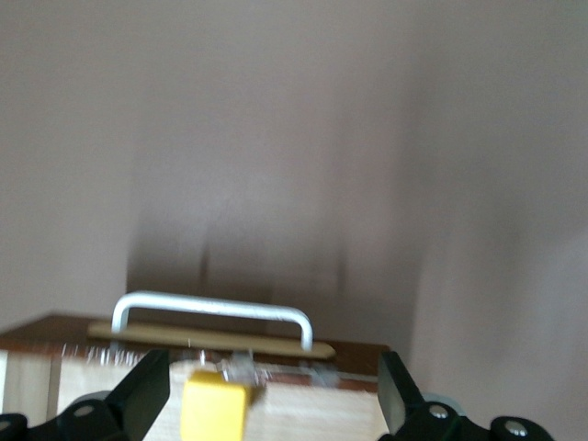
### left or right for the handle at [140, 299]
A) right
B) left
B)

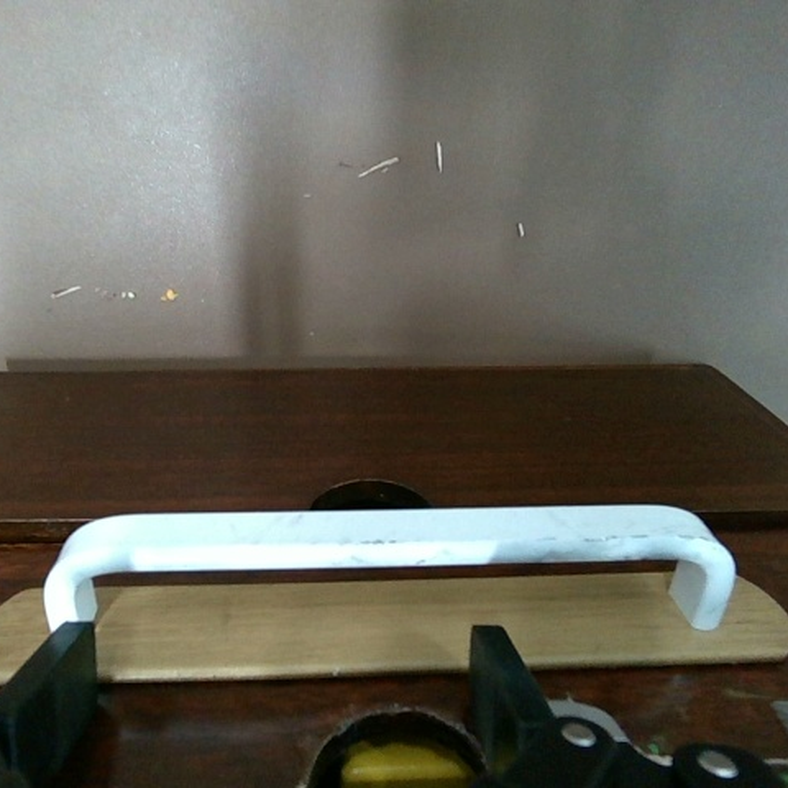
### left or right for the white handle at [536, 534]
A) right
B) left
A)

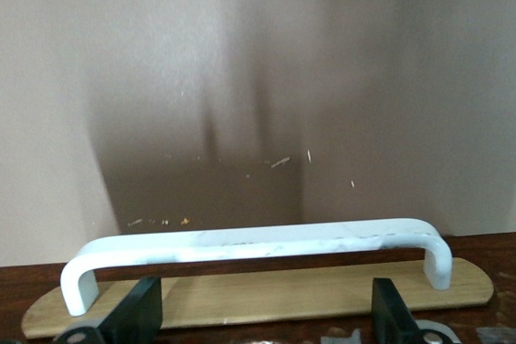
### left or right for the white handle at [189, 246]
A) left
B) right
A)

